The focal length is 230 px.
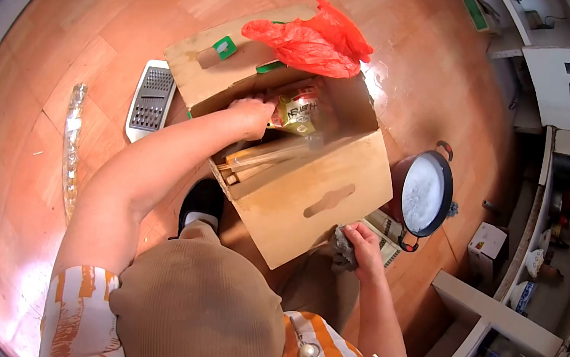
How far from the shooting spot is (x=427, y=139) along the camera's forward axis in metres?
0.667

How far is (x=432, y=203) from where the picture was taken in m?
0.625

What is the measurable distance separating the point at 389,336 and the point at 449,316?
3.165 feet

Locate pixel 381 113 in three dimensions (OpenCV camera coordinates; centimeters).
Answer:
(27.2, -19.3, 61.4)

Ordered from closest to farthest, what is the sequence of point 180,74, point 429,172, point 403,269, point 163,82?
1. point 180,74
2. point 163,82
3. point 429,172
4. point 403,269

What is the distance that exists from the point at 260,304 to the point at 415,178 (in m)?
0.593

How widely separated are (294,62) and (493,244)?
113.7cm

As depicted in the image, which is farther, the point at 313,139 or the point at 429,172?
the point at 429,172

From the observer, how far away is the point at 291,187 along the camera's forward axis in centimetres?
38.5

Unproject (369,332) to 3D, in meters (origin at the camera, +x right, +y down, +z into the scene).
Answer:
(0.143, 0.255, 0.311)

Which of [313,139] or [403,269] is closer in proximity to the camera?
[313,139]

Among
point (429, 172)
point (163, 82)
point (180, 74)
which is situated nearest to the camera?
point (180, 74)

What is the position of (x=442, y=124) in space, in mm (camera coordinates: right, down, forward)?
(555, -212, 684)

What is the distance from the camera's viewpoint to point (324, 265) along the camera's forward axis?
46.7 centimetres

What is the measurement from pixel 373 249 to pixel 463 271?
931 millimetres

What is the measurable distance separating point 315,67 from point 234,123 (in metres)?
0.158

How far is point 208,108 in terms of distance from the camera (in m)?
0.364

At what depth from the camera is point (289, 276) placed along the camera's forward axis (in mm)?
534

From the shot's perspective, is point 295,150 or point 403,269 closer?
point 295,150

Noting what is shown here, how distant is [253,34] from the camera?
29.8 cm

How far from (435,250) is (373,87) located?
65.6 centimetres

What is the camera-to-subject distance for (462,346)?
473mm

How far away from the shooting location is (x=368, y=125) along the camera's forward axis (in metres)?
0.434
